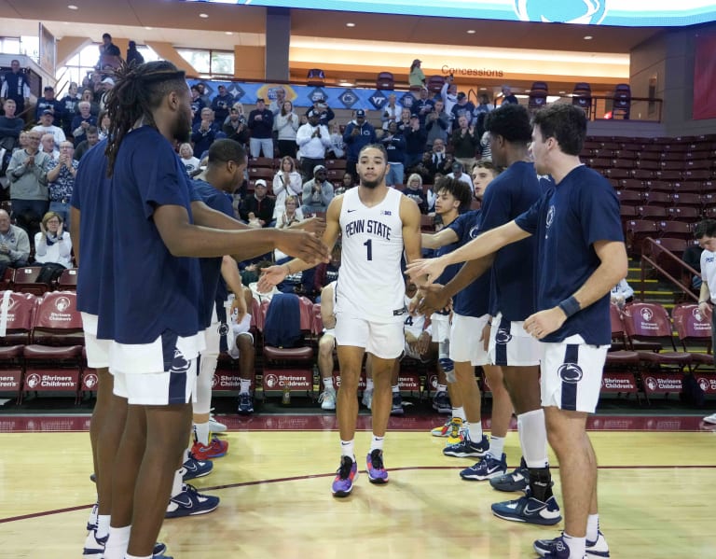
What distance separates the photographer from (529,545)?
3527mm

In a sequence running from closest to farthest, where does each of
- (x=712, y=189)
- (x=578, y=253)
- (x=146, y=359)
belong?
(x=146, y=359) → (x=578, y=253) → (x=712, y=189)

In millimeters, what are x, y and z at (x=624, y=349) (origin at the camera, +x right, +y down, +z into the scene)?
(3103, 815, 7953)

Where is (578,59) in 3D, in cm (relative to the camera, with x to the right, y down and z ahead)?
(849, -847, 2627)

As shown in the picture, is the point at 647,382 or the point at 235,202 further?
the point at 235,202

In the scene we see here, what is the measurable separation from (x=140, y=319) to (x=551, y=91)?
25874mm

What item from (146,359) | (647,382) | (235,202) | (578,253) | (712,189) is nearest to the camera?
(146,359)

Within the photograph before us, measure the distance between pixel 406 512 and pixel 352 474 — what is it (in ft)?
1.68

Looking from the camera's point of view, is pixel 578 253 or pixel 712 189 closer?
pixel 578 253

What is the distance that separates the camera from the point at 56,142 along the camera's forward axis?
38.3 feet

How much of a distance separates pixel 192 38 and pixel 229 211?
863 inches

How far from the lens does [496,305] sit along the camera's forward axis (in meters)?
4.14

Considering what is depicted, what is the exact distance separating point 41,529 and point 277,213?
7.47m

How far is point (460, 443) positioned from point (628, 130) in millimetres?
18085

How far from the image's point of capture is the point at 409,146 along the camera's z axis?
13953 millimetres

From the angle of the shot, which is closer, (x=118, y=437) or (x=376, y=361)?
(x=118, y=437)

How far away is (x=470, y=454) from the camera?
5246 millimetres

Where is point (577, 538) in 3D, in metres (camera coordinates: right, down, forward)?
(0.97, 1.14, 3.02)

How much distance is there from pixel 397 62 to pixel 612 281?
24738mm

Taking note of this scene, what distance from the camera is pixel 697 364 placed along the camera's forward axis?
7.91 meters

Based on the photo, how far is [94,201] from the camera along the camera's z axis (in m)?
2.84

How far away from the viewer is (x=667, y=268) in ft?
39.7

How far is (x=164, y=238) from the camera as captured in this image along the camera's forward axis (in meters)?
2.42
